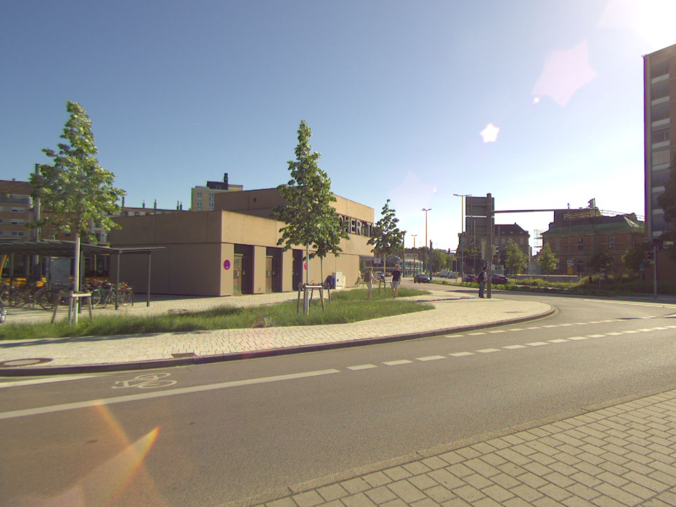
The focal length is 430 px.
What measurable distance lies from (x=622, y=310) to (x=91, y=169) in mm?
17821

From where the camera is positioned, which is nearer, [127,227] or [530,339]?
[530,339]

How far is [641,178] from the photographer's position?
71.7 metres

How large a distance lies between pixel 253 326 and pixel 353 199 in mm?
29133

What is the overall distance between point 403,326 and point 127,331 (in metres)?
6.75

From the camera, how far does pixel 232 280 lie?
977 inches

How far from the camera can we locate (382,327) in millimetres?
10030

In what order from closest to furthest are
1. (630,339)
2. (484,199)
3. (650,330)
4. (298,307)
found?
(630,339)
(650,330)
(298,307)
(484,199)

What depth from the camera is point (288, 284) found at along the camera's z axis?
2945 cm

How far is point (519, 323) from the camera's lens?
452 inches

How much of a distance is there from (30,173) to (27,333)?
3.93 metres

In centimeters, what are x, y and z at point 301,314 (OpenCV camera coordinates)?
(-104, 167, 1227)

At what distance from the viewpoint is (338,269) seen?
35129mm

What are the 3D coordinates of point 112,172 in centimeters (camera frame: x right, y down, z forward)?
(-612, -212, 1192)

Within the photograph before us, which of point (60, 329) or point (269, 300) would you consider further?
point (269, 300)

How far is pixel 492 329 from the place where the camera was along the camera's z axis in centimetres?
1032

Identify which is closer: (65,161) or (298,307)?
(65,161)

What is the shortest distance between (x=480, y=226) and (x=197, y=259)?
55.6 feet

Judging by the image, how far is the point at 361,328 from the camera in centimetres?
1013

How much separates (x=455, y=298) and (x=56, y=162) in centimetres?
1715

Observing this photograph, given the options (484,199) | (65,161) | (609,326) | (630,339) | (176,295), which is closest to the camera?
(630,339)

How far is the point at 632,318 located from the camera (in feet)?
40.4

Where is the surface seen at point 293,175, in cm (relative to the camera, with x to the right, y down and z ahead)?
(-144, -242, 1382)
